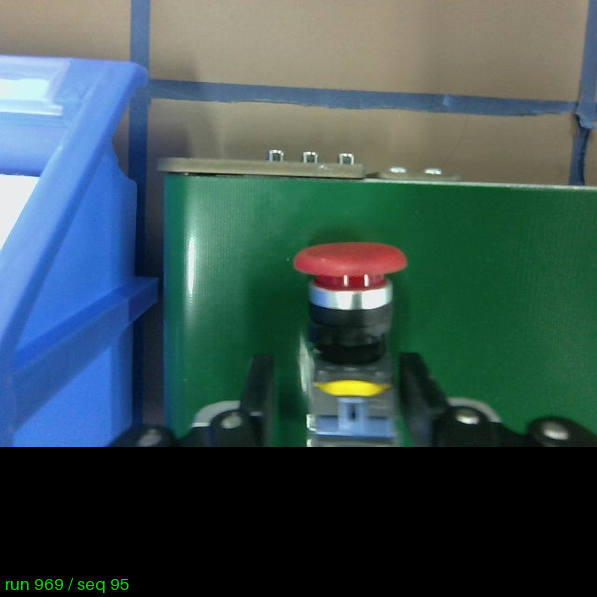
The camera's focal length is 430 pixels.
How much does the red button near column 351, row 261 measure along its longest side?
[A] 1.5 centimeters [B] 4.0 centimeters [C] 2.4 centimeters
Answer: [B] 4.0 centimeters
